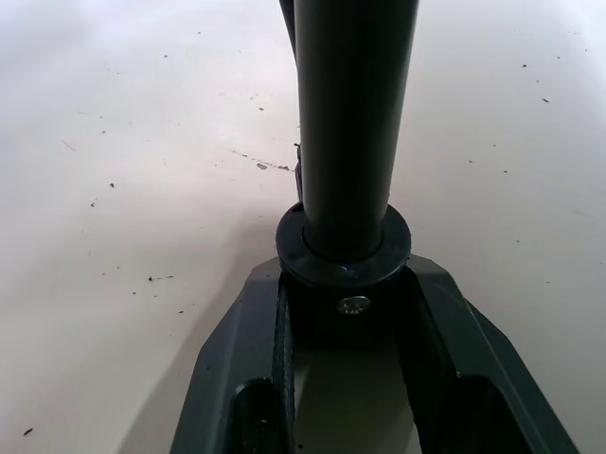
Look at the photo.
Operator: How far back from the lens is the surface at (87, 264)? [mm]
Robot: Roughly 116 millimetres from the viewpoint.
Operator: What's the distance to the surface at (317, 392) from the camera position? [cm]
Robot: Maybe 8.6 centimetres.
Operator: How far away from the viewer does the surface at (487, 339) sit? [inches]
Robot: About 2.5 inches from the camera.
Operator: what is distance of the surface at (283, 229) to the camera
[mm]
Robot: Somewhere near 82 millimetres.
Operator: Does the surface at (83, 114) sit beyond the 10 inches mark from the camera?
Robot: No
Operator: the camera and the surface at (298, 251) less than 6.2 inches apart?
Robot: Yes
